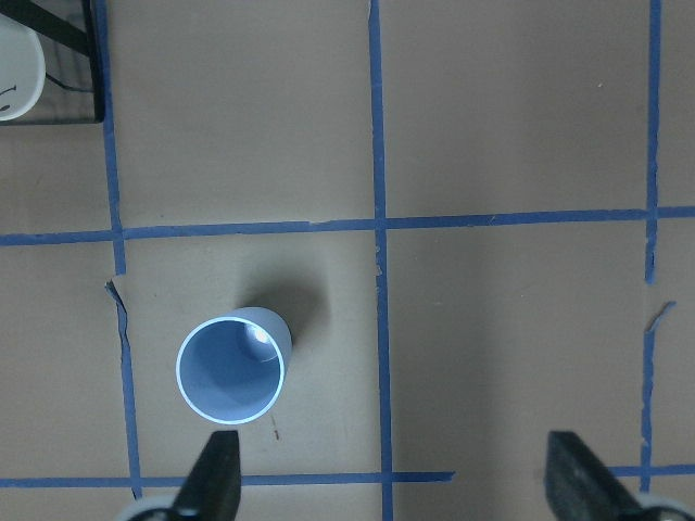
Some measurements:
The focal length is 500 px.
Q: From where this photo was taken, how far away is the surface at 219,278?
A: I'd estimate 46.4 cm.
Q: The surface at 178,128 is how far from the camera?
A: Somewhere near 45.1 cm.
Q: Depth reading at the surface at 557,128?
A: Somewhere near 44.2 cm.
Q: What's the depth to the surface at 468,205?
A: Estimated at 45.0 cm.
